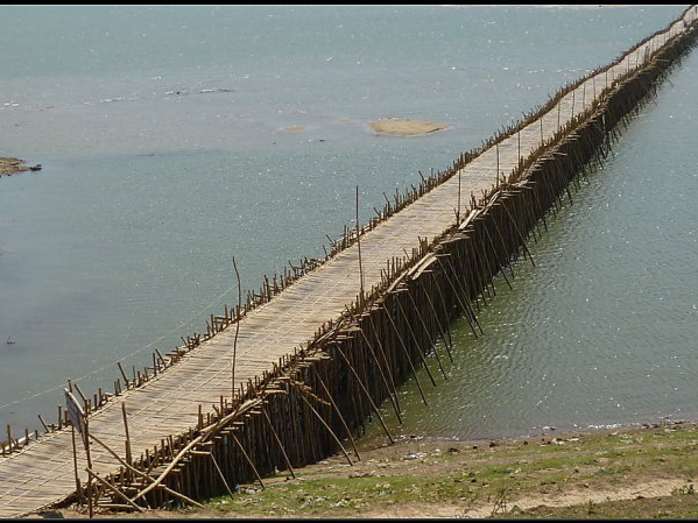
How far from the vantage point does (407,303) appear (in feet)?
90.8

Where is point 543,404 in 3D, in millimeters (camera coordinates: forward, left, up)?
(25668, -4436, -3268)

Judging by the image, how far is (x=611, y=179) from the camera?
46716 mm

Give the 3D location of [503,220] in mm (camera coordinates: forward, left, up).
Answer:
(35544, -4893, 1288)

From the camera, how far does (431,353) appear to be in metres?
29.0

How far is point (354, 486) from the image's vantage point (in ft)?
64.0

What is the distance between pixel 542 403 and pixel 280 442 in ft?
23.5

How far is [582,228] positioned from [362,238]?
10798mm

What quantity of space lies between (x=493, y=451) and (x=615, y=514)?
6.19 meters

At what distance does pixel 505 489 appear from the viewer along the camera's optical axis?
1840 centimetres

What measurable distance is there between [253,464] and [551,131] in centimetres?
3015

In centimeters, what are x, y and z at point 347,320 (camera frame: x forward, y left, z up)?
(2431, 3, -128)

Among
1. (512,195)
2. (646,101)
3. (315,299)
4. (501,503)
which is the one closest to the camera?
(501,503)

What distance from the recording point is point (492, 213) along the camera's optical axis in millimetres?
33980

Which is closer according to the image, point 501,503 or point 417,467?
point 501,503

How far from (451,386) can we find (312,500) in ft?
29.7

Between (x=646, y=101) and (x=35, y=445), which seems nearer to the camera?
(x=35, y=445)

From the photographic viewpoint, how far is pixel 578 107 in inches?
2093

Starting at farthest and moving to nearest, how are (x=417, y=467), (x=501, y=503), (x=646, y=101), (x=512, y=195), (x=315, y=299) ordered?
(x=646, y=101)
(x=512, y=195)
(x=315, y=299)
(x=417, y=467)
(x=501, y=503)

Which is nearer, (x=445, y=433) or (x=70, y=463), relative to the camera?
(x=70, y=463)

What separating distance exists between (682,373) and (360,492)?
11069mm

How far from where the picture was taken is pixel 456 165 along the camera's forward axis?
4079cm

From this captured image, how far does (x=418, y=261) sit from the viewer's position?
28.3 meters
